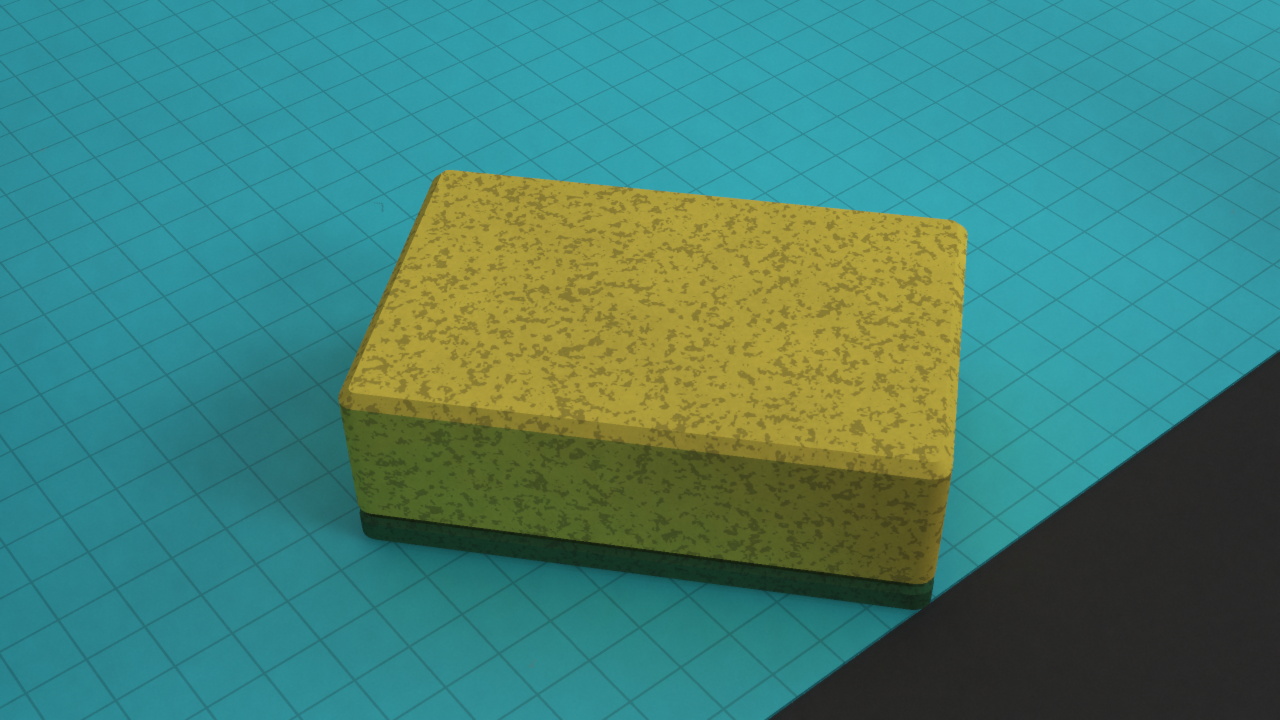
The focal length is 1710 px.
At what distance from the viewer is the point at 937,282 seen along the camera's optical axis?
0.306m

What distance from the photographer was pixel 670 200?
12.77 inches

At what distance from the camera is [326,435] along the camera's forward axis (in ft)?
1.084

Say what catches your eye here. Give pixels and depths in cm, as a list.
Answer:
- sponge (665, 387): 28.7 cm

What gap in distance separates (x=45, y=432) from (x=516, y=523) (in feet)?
0.329

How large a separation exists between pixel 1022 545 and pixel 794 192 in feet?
0.359

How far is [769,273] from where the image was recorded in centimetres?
30.8

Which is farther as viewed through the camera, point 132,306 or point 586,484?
point 132,306

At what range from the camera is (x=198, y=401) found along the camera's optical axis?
338 millimetres

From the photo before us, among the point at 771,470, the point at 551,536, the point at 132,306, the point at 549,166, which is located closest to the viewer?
the point at 771,470

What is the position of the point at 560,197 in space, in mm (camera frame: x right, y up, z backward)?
(-15, 31, -325)

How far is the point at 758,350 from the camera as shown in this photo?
0.963 feet

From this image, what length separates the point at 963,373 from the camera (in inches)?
13.43

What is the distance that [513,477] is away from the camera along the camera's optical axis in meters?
0.291

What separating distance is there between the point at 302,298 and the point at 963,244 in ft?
0.454

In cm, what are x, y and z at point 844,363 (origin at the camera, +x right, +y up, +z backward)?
(3.5, -0.1, -29.1)

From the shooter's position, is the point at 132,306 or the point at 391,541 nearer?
the point at 391,541

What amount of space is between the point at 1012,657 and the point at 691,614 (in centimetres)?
5.5
